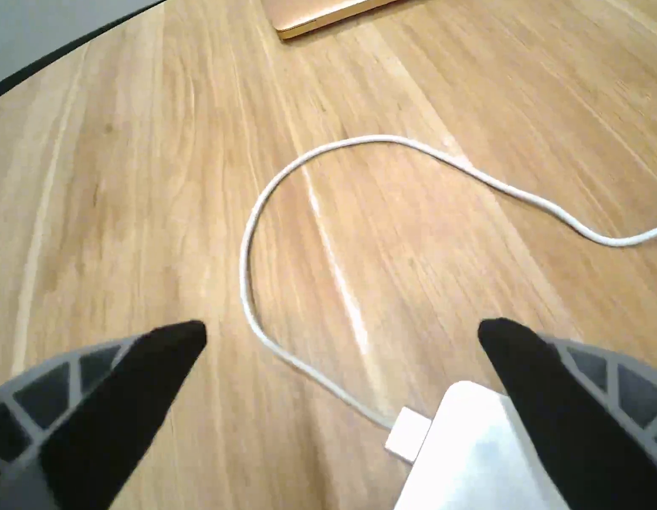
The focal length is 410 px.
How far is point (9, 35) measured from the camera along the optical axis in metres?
1.77

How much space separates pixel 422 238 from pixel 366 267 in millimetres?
32

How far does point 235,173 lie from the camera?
0.26m

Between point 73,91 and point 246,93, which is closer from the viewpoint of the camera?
point 246,93

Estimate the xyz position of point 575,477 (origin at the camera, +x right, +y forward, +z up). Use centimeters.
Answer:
(4.6, 7.1, -4.2)

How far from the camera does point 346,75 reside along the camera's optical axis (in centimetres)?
28.3

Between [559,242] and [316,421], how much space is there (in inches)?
5.40

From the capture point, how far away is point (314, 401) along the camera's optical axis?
18.0cm

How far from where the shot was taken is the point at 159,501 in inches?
6.88

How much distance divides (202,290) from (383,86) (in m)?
0.18

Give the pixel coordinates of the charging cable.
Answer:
(274, 183)

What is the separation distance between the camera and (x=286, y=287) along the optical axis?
0.691 feet

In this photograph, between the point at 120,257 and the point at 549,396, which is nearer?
the point at 549,396

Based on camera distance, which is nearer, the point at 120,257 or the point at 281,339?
the point at 281,339

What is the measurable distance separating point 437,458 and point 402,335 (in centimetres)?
5.5

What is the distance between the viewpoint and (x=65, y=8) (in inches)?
69.71

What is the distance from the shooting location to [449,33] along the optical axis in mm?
280

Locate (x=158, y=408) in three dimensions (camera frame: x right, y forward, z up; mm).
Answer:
(-38, 91, -34)
